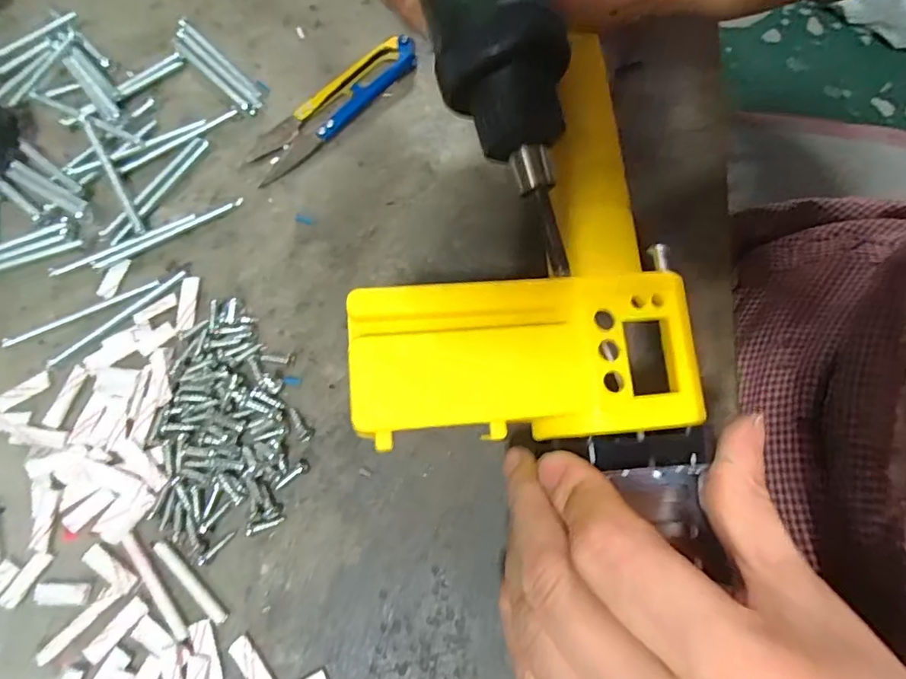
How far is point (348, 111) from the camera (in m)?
0.241
